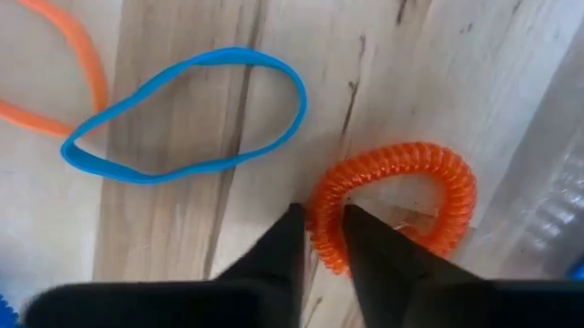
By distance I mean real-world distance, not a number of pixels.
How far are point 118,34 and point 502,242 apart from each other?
13.0cm

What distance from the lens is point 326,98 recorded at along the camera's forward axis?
8.6 cm

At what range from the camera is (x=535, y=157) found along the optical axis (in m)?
0.088

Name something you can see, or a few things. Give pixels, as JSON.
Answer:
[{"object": "blue band", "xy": [185, 114]}, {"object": "orange band", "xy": [55, 67]}]

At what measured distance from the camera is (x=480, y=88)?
83 millimetres

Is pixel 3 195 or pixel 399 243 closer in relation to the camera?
pixel 399 243

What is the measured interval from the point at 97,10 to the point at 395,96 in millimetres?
83

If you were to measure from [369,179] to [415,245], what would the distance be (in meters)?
0.023

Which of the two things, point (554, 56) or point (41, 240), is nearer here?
point (554, 56)

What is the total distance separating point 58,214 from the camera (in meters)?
0.100

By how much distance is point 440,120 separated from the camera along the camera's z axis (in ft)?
0.284

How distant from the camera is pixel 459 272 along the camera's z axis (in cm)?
6.0

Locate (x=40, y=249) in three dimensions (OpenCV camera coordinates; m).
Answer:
(-0.084, 0.028, 0.105)

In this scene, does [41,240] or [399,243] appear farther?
[41,240]

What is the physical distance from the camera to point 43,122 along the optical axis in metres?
0.092

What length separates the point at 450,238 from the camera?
0.295 feet

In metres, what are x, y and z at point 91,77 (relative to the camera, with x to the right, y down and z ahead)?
(-0.056, -0.024, 0.088)

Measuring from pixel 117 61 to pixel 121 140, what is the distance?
2.2 cm
